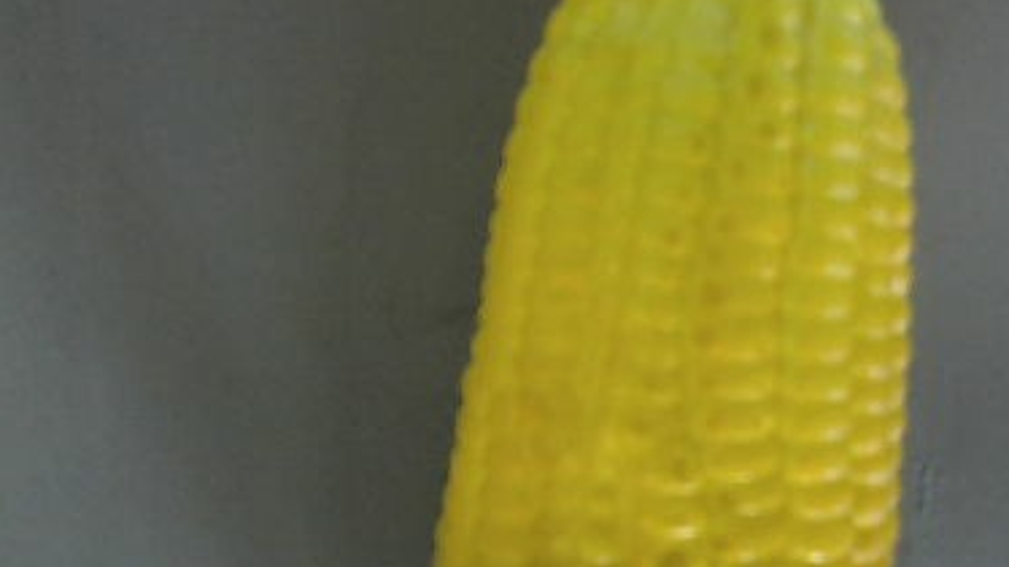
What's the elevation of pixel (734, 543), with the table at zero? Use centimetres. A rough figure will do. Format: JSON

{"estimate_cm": 4}

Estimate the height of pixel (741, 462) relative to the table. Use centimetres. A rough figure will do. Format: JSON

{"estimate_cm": 4}

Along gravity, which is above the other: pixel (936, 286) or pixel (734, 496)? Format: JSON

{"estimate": "pixel (734, 496)"}

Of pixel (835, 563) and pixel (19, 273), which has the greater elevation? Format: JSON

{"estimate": "pixel (835, 563)"}

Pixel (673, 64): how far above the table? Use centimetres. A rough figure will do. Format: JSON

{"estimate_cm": 3}

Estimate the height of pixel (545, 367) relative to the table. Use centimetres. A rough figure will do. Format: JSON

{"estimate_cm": 3}

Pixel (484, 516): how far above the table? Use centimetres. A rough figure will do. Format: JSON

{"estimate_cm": 3}

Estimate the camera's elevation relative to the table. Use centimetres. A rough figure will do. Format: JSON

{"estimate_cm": 15}

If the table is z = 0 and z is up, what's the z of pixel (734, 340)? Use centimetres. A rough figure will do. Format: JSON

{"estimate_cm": 4}

